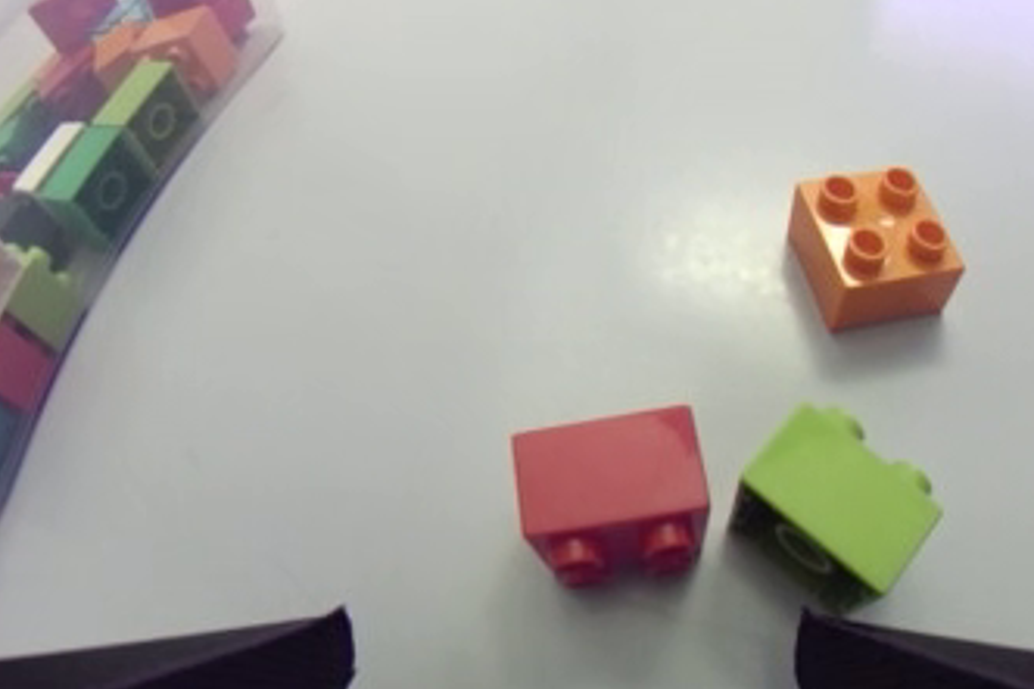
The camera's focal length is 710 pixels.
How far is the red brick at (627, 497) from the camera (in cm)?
12.0
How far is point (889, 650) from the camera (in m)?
0.08
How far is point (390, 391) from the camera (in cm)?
16.6
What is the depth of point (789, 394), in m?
0.15
